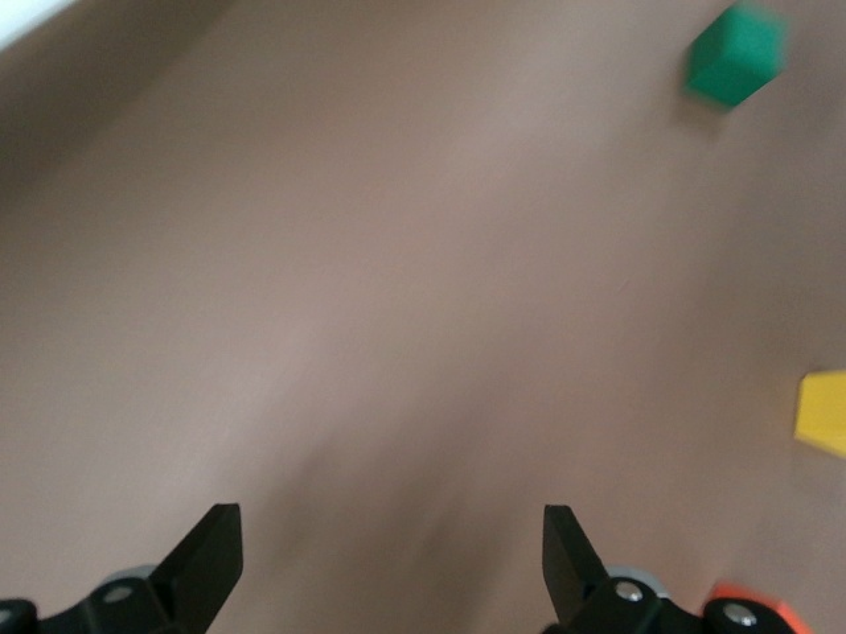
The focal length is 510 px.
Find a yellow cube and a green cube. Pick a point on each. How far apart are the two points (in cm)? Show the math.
Yellow cube: pixel (821, 412), depth: about 38.2 cm
Green cube: pixel (738, 53), depth: about 39.8 cm
Gap in the image plane: about 28.4 cm
Depth gap = 39.8 - 38.2 = 1.6 cm
Total distance = sqrt(gap in the image plane^2 + depth gap^2) = sqrt(28.4^2 + 1.6^2) = 28.4 cm
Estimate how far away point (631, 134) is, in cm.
41.9
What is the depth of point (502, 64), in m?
0.40
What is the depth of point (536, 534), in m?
0.32
